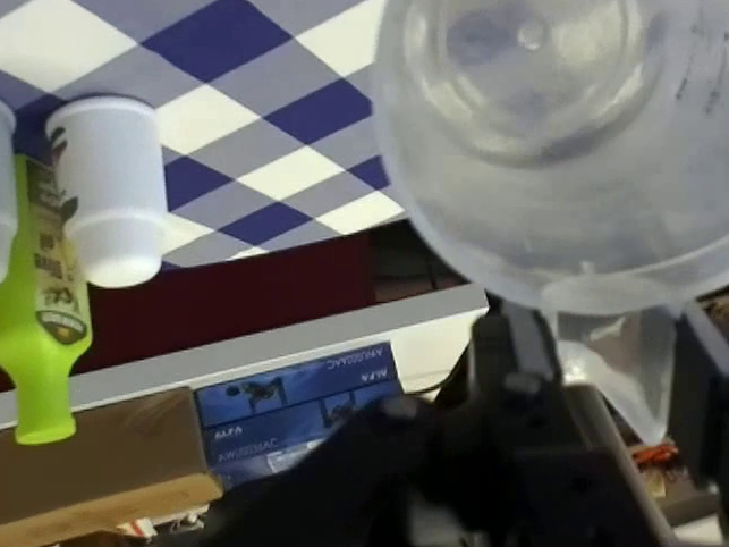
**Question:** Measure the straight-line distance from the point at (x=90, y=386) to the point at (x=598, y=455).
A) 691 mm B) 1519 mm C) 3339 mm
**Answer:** A

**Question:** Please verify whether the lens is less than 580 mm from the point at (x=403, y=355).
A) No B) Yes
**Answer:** A

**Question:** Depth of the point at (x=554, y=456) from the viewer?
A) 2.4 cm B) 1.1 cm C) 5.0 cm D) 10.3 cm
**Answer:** D

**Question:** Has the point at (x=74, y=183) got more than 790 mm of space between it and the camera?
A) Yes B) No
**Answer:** B

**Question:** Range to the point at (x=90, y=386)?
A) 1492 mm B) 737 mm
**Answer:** B

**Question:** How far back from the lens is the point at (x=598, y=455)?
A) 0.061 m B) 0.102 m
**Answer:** B

